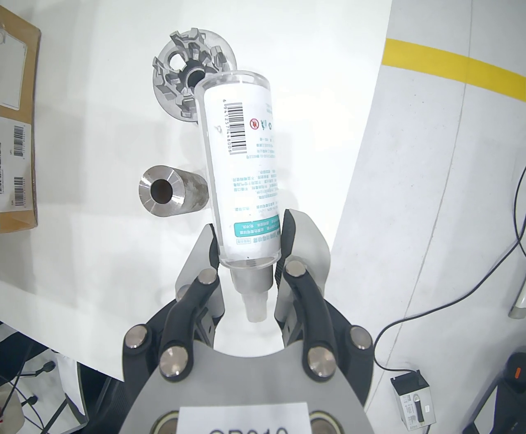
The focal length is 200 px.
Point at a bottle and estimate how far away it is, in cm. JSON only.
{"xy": [232, 101], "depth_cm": 8.9}
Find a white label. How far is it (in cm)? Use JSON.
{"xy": [280, 418], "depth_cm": 4.6}
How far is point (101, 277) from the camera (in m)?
0.221
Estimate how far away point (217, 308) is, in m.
0.087
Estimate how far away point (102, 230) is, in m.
0.212
